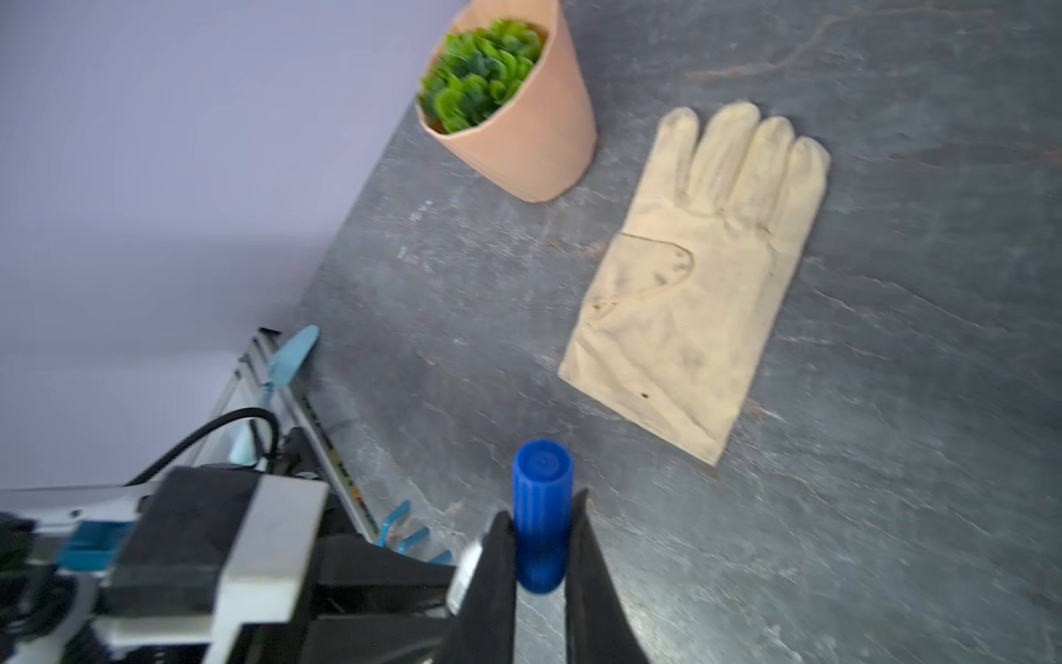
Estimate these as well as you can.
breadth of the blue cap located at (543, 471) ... 1.2 cm
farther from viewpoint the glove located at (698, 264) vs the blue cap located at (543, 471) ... the glove
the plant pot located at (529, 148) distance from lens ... 30.0 cm
